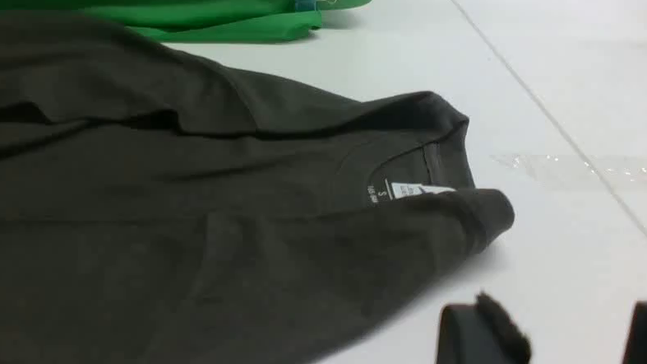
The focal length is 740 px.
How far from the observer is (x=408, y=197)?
0.419 metres

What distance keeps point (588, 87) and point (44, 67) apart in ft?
1.361

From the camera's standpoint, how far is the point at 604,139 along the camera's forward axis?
54.1 centimetres

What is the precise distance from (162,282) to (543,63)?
0.419m

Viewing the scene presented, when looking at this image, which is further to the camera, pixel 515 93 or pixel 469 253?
pixel 515 93

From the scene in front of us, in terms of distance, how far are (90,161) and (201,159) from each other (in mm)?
64

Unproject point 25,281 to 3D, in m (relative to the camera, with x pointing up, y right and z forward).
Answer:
(-0.045, -0.135, 0.331)

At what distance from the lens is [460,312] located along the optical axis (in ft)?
0.384

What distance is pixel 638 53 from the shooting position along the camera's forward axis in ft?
2.256

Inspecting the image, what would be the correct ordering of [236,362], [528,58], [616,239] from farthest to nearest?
[528,58] → [616,239] → [236,362]

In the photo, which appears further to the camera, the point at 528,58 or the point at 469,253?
the point at 528,58

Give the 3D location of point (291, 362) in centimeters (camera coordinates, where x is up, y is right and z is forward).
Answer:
(-7.7, -1.4, 32.3)

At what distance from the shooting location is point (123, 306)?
330mm

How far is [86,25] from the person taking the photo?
0.520 metres

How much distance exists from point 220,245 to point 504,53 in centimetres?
37.0

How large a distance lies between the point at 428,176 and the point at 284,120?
0.096 m

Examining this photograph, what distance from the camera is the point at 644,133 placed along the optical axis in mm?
557

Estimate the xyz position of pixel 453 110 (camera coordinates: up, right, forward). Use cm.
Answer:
(4.7, 8.5, 49.7)

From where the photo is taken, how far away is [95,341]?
0.312 meters

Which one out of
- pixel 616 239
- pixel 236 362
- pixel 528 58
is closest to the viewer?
pixel 236 362

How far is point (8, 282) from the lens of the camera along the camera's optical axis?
1.080 feet

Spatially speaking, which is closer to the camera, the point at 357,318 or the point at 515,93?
the point at 357,318

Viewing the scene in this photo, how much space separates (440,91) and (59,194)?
0.987 ft
